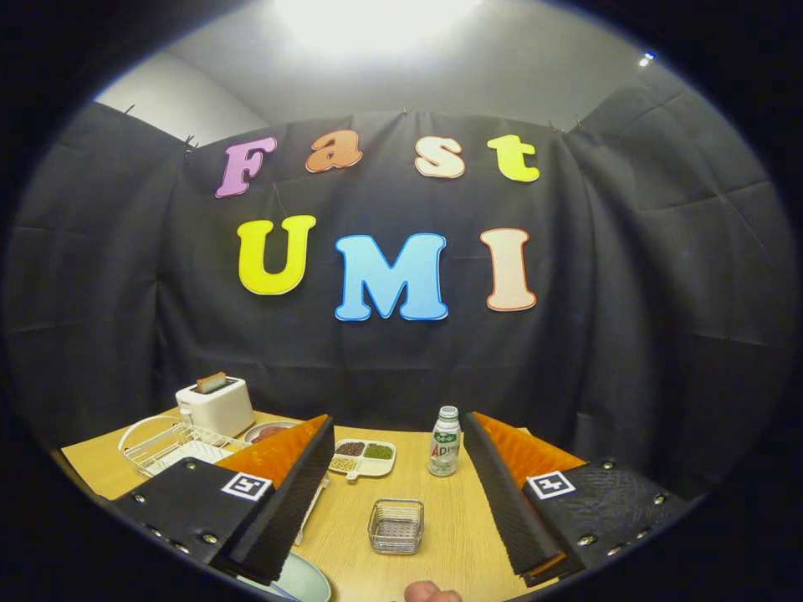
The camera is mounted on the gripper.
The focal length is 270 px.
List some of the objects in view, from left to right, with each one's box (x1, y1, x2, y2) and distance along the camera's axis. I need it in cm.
1. white toaster: [176, 376, 255, 437]; 55.4 cm
2. purple letter: [216, 137, 277, 198]; 81.1 cm
3. yellow letter: [237, 215, 316, 295]; 83.0 cm
4. white divided tray: [329, 438, 396, 482]; 52.1 cm
5. blue letter: [335, 233, 448, 321]; 83.1 cm
6. yellow letter: [414, 136, 465, 178]; 83.1 cm
7. white aluminum bottle: [428, 406, 460, 477]; 47.9 cm
8. yellow letter: [487, 135, 540, 182]; 82.2 cm

